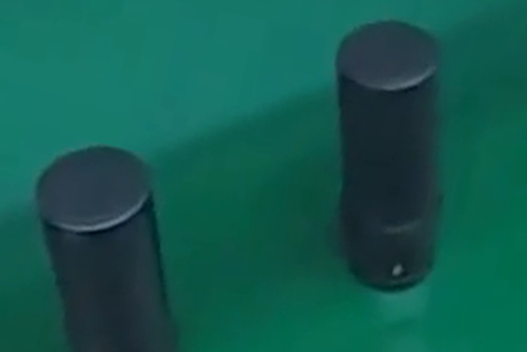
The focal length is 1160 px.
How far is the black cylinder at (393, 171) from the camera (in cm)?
66.1
